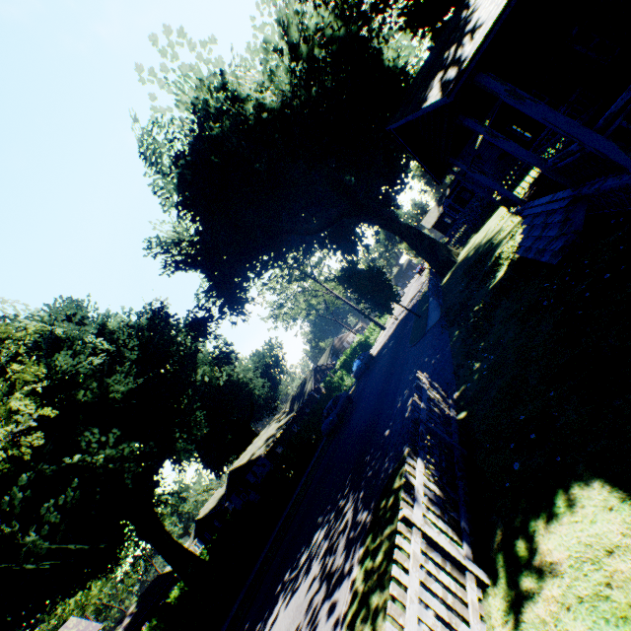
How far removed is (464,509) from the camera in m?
4.94

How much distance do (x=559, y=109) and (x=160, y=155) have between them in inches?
1212

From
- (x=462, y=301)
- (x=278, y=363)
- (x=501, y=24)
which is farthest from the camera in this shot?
(x=278, y=363)

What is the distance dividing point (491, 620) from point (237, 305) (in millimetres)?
30481

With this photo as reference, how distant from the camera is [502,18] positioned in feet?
16.9

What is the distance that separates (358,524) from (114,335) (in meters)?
26.0

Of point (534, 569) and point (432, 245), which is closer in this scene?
point (534, 569)

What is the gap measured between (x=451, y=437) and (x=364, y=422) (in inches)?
440

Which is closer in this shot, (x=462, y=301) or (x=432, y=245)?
(x=462, y=301)

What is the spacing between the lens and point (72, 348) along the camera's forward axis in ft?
78.4

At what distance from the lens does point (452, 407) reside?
25.5ft

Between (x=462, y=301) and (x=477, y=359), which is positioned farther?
(x=462, y=301)

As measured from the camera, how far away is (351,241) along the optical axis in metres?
36.8

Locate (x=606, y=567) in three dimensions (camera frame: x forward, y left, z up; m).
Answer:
(2.99, -2.76, -2.38)

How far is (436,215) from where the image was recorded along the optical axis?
60.6m

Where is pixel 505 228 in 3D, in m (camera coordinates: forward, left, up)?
(18.81, -11.32, 5.20)

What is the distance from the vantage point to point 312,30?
16.5 meters

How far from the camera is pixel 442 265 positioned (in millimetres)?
30547

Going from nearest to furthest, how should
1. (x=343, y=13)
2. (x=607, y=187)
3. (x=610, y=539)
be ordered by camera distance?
(x=610, y=539)
(x=607, y=187)
(x=343, y=13)

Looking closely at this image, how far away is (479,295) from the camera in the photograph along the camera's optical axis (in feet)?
45.3

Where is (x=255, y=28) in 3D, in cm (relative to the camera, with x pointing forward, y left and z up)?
(1859, 352, 1694)

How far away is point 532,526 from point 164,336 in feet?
105

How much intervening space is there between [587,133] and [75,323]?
30632 mm
